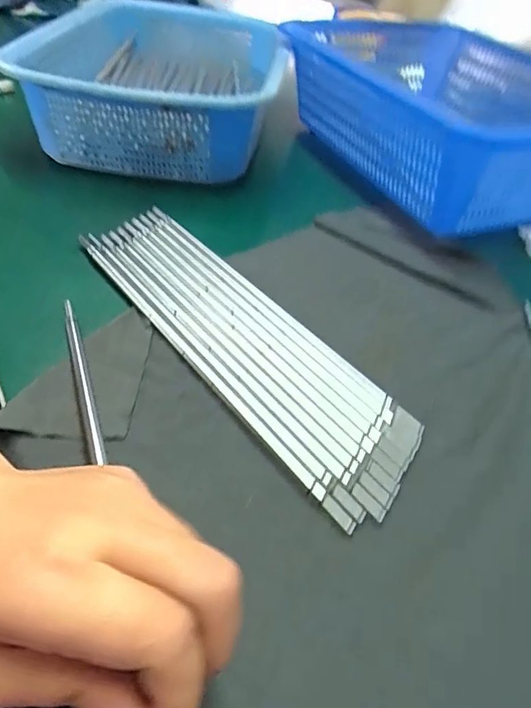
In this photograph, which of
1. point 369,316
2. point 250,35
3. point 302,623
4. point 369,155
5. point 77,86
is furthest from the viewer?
point 250,35

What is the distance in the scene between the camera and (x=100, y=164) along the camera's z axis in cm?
44.2

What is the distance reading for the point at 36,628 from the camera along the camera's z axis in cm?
13.2

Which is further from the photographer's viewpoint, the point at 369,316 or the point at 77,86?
the point at 77,86

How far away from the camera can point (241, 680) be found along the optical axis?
188 mm

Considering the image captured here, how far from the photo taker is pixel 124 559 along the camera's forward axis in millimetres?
144

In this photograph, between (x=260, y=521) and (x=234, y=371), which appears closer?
(x=260, y=521)

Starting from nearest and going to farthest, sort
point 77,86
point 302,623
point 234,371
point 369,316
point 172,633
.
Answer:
point 172,633, point 302,623, point 234,371, point 369,316, point 77,86

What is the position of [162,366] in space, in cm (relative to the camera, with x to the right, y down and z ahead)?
(-6.1, 0.7, 29.1)

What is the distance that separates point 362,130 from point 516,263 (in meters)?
0.19

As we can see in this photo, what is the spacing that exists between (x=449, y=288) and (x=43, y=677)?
1.119 feet

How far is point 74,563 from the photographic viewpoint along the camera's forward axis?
138mm

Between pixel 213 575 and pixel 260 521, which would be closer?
pixel 213 575

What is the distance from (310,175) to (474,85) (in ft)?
0.79

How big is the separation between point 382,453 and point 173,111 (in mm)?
311

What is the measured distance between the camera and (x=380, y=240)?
0.41 metres

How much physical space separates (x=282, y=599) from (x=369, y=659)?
0.131 ft

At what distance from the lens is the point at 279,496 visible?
0.24 meters

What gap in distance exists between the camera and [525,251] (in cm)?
43.1

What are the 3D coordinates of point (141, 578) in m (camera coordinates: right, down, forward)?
(-0.036, 0.064, 0.143)

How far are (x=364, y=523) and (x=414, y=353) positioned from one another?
12.6cm

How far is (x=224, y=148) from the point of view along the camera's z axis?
415 mm

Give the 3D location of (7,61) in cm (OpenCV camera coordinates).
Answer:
(-20.4, -23.1, 37.3)
